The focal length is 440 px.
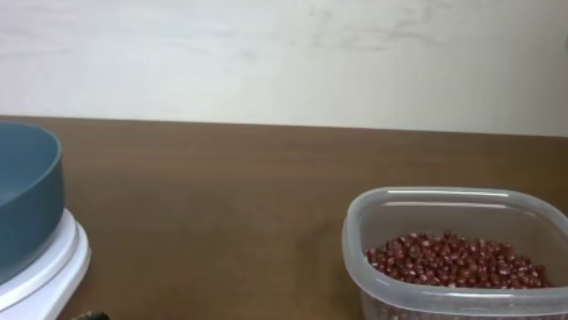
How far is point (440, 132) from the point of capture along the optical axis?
612mm

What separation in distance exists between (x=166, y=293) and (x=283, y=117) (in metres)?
0.341

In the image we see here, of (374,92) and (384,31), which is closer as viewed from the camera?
(384,31)

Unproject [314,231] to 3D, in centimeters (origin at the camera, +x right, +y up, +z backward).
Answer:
(2.9, -6.8, -40.7)

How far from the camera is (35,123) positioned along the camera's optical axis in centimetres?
63.7

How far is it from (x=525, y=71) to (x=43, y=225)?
1.882 ft

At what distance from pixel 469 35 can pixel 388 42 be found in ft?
0.344

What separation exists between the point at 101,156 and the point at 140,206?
13.2 cm

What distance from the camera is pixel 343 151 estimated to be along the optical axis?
1.836ft

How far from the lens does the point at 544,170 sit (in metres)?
0.512

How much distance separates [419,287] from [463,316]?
0.029 meters

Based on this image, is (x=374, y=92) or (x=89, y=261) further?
(x=374, y=92)

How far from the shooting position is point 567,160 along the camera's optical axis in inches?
21.04

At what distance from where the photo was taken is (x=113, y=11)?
0.582 m

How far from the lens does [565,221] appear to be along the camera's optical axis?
0.289m

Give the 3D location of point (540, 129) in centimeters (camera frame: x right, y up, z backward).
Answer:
(37.2, 4.5, -59.8)

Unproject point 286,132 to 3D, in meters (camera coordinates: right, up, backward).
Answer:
(0.005, 0.038, -0.611)

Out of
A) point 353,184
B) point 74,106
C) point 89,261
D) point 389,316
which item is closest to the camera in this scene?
point 389,316

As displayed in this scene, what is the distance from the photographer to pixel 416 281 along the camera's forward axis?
27.8cm

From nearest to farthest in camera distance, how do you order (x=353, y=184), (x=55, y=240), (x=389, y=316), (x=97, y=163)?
(x=389, y=316)
(x=55, y=240)
(x=353, y=184)
(x=97, y=163)

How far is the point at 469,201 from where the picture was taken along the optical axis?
0.325 metres

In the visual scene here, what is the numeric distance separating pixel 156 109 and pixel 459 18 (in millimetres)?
426

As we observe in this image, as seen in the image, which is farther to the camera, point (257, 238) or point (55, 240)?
point (257, 238)
